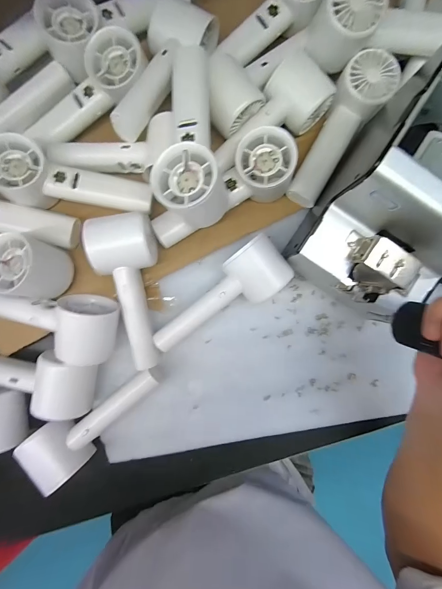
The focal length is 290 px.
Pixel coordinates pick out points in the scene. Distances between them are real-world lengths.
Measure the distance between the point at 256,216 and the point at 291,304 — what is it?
109 mm

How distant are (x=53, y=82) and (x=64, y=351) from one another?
28.3 centimetres

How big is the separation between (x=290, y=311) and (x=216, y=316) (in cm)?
8.5

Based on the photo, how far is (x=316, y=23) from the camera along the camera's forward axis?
284 millimetres

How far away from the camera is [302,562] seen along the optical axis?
0.279m

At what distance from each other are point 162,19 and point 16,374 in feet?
1.271

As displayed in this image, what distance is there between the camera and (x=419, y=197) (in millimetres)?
196

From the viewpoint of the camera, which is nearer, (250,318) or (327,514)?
(250,318)

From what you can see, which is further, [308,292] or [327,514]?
[327,514]

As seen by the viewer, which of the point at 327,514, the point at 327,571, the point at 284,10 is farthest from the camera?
the point at 327,514

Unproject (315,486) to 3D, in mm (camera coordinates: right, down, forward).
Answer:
(158, 321, 484)

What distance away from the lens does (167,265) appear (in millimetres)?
327

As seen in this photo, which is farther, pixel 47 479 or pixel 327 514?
pixel 327 514

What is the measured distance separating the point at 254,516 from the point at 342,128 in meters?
0.428

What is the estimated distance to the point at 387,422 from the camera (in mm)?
331

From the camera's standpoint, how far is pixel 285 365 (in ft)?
1.103

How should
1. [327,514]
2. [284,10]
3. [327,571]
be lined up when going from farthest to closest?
[327,514], [284,10], [327,571]

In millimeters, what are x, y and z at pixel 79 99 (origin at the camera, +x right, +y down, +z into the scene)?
(-147, -202, 306)

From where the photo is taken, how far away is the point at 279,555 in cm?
28.8

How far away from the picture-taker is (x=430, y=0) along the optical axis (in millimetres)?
311

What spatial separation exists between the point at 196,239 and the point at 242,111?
0.445 ft

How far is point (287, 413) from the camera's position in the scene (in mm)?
335

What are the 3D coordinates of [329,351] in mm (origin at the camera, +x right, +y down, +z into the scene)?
(127, 67, 339)
